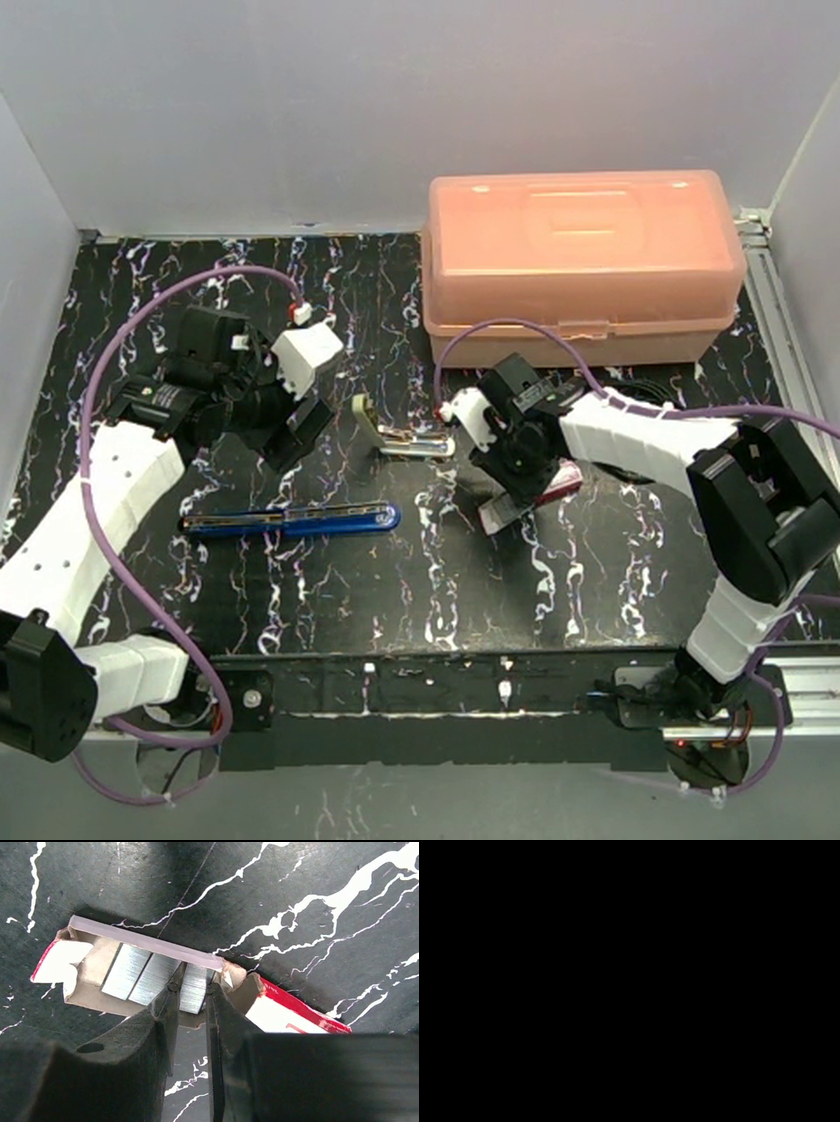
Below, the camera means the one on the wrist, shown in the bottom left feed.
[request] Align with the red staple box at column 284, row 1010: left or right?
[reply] Right.
